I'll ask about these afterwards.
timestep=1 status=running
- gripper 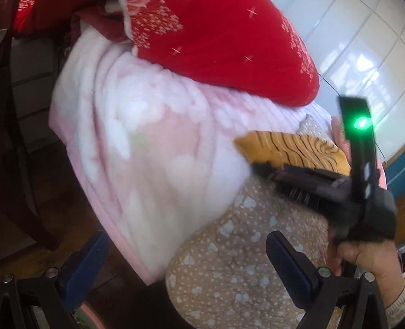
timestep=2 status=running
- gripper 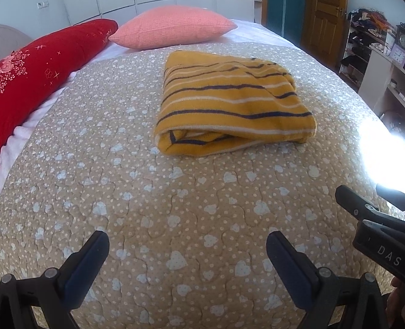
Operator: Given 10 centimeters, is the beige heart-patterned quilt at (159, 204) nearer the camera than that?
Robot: No
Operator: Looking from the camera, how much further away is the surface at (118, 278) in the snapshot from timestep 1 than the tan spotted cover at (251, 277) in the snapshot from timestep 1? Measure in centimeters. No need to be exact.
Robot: 27 centimeters.
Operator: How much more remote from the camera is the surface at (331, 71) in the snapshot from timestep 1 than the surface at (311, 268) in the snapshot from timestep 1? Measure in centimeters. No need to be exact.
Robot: Around 152 centimeters deeper.
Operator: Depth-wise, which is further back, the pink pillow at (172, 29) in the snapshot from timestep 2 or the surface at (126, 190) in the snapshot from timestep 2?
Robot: the pink pillow at (172, 29) in the snapshot from timestep 2
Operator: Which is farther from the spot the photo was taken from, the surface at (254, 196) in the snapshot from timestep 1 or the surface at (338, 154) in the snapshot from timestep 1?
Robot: Looks like the surface at (338, 154) in the snapshot from timestep 1.
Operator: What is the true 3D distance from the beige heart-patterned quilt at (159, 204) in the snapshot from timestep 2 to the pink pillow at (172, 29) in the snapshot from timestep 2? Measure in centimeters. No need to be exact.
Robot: Approximately 57 centimeters.
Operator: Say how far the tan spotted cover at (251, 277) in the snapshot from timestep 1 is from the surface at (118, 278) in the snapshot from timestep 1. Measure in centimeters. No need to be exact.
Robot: Around 47 centimeters, point to point.
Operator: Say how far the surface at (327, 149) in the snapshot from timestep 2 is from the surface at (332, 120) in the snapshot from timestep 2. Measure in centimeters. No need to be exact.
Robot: ~9 centimeters
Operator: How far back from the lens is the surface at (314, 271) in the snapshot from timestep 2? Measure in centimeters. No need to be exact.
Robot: It's about 6 centimeters away.
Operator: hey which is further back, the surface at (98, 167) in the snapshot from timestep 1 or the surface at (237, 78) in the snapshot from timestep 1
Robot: The surface at (237, 78) in the snapshot from timestep 1 is the farther one.
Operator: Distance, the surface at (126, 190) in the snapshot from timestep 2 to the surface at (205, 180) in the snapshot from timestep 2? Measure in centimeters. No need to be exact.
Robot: It comes to 9 centimeters.
